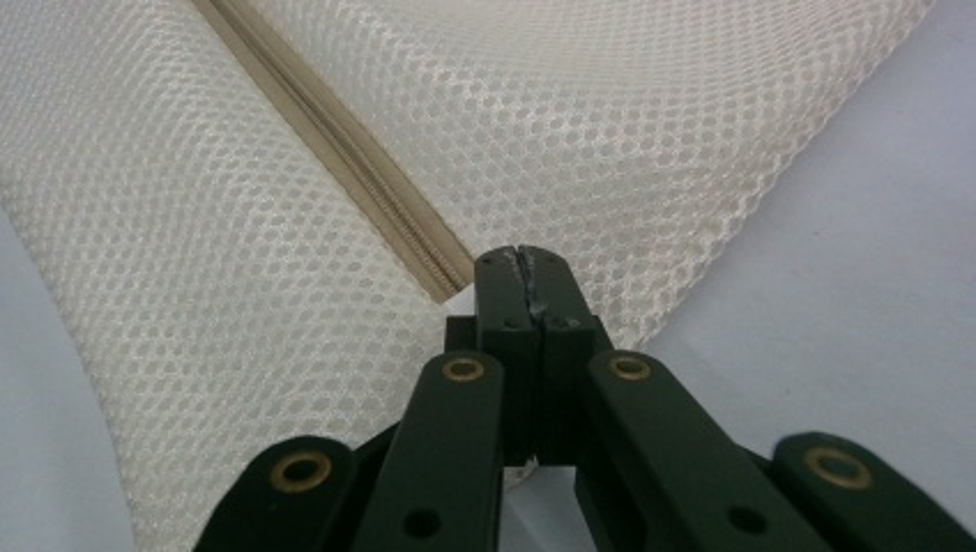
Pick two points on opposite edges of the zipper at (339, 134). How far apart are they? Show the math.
Real size ≈ 1.3 cm
Edge pixels: (316, 154), (357, 120)
Size in the image = √((357 − 316)² + (154 − 120)²) = 53 px
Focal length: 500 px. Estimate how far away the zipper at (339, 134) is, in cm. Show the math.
Depth = focal length × real size / size in the image = 500 × 1.3 / 53 = 12.3 cm
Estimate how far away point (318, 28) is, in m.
0.13
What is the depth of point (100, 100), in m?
0.13
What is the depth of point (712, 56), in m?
0.11
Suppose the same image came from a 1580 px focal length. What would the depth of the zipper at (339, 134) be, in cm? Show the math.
Depth = focal length × real size / size in the image = 1580 × 1.3 / 53 = 38.8 cm
